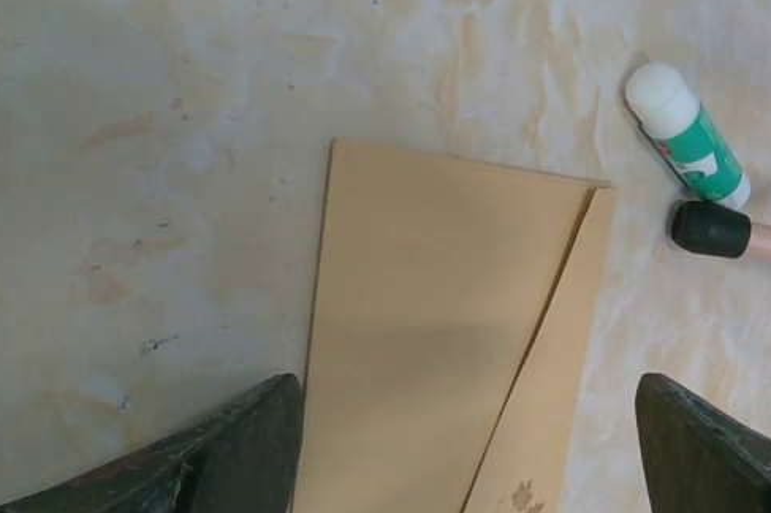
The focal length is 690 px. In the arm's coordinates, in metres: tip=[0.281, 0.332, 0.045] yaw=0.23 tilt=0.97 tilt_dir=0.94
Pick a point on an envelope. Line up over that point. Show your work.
Envelope: at (463, 241)
Spot straight below the gripper: (379, 352)
Offset right in the picture ~ 0.029 m
Offset up in the picture ~ 0.023 m
Picture right, in the arm's axes = (cos(yaw), sin(yaw)) = (cos(0.23), sin(0.23)) = (0.974, 0.228)
Picture up, in the arm's axes = (-sin(yaw), cos(yaw)) = (-0.228, 0.974)
Move = offset right * picture right + offset up * picture up = 0.029 * (0.974, 0.228) + 0.023 * (-0.228, 0.974) = (0.023, 0.029) m
Target = tip + move = (0.281, 0.332) + (0.023, 0.029) = (0.304, 0.361) m
Length of the move = sqrt(0.023**2 + 0.029**2) = 0.037 m
Lined up before the move (within 0.02 m)? 0.037 >= 0.02, so no
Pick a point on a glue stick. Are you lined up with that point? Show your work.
Glue stick: at (683, 133)
Spot straight below the gripper: (379, 352)
Offset right in the picture ~ 0.113 m
Offset up in the picture ~ 0.048 m
Picture right, in the arm's axes = (cos(yaw), sin(yaw)) = (cos(0.23), sin(0.23)) = (0.974, 0.228)
Picture up, in the arm's axes = (-sin(yaw), cos(yaw)) = (-0.228, 0.974)
Move = offset right * picture right + offset up * picture up = 0.113 * (0.974, 0.228) + 0.048 * (-0.228, 0.974) = (0.099, 0.073) m
Target = tip + move = (0.281, 0.332) + (0.099, 0.073) = (0.380, 0.405) m
Length of the move = sqrt(0.099**2 + 0.073**2) = 0.123 m
Lined up (within 0.02 m)? 0.123 >= 0.02, so no
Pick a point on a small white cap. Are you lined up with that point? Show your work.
Small white cap: at (659, 97)
Spot straight below the gripper: (379, 352)
Offset right in the picture ~ 0.101 m
Offset up in the picture ~ 0.059 m
Picture right, in the arm's axes = (cos(yaw), sin(yaw)) = (cos(0.23), sin(0.23)) = (0.974, 0.228)
Picture up, in the arm's axes = (-sin(yaw), cos(yaw)) = (-0.228, 0.974)
Move = offset right * picture right + offset up * picture up = 0.101 * (0.974, 0.228) + 0.059 * (-0.228, 0.974) = (0.085, 0.080) m
Target = tip + move = (0.281, 0.332) + (0.085, 0.080) = (0.366, 0.412) m
Length of the move = sqrt(0.085**2 + 0.080**2) = 0.117 m
Lined up (within 0.02 m)? 0.117 >= 0.02, so no
